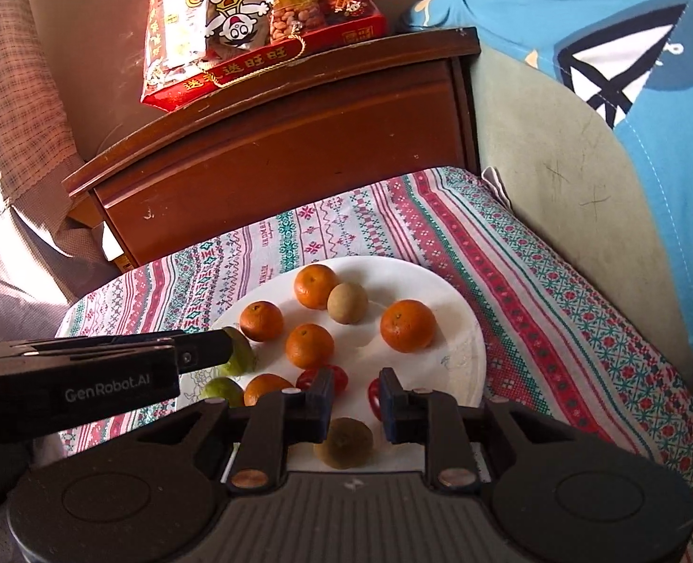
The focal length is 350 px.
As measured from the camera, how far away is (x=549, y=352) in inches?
6.90

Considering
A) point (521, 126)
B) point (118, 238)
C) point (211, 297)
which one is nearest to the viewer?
point (521, 126)

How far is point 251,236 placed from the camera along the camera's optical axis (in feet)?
1.22

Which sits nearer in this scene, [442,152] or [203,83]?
[442,152]

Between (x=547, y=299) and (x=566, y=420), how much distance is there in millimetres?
84

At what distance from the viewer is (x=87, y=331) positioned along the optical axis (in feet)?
1.16

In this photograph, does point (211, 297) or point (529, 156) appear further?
point (211, 297)

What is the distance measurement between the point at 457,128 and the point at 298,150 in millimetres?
173

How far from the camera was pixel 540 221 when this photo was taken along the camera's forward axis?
0.27 m

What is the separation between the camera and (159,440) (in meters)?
0.07

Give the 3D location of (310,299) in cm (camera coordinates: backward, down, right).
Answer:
(-25.2, 1.3, -2.6)

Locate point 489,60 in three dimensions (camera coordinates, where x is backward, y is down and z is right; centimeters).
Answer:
(-26.1, -20.7, 13.1)

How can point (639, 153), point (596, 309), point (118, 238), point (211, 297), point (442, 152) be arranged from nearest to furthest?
1. point (639, 153)
2. point (596, 309)
3. point (211, 297)
4. point (442, 152)
5. point (118, 238)

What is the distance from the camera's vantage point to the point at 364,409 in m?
0.19

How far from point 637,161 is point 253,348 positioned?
0.27 meters

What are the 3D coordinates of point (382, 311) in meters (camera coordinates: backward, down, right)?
(-0.243, 0.021, 0.025)

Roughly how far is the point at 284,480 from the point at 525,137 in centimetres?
29.7

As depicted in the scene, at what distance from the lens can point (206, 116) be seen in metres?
0.30

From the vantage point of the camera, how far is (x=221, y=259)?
36.7 centimetres

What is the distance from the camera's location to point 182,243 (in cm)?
39.9

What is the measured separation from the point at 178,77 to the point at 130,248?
28.7 cm

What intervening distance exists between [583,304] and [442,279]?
0.325 feet

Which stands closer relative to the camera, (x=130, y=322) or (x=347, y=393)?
(x=347, y=393)
